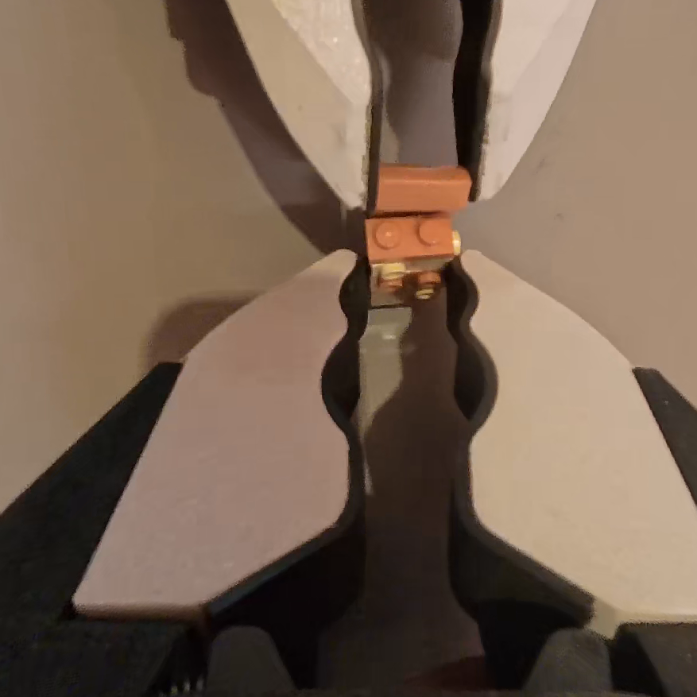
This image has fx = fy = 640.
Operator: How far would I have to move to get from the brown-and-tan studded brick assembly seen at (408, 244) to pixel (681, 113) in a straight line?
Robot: 11.4 centimeters or so.
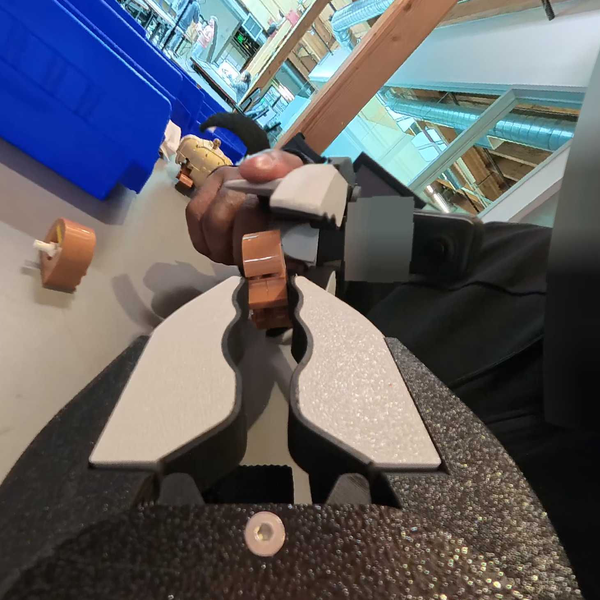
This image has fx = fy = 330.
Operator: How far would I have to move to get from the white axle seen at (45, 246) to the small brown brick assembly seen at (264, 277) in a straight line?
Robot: 13.7 centimeters or so.
